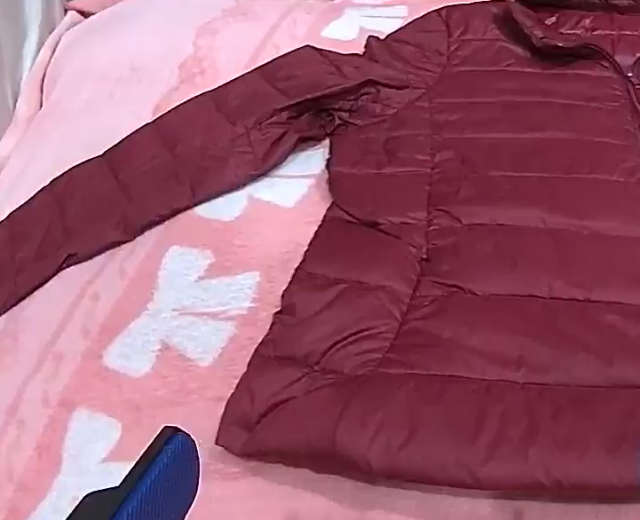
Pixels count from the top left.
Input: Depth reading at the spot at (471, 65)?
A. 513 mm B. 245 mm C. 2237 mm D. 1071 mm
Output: A.
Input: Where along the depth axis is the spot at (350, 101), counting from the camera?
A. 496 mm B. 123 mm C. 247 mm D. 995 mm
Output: A.
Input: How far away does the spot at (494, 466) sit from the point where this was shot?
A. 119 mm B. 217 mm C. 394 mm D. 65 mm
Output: B.
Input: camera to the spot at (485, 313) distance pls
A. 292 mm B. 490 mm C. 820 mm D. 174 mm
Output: A.
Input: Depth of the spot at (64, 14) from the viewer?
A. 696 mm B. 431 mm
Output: A.
